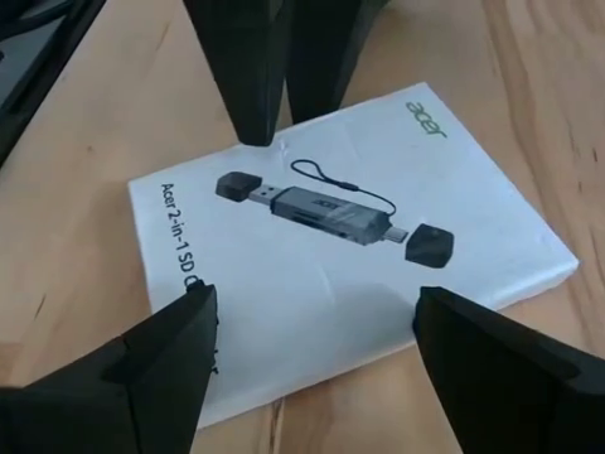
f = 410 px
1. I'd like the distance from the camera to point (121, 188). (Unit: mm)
156 millimetres.
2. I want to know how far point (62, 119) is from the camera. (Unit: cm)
18.1 centimetres.
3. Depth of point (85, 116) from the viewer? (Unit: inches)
7.1 inches.
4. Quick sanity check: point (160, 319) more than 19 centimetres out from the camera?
No.
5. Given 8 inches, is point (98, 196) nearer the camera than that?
Yes.
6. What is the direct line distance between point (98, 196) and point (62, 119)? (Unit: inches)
2.2 inches.
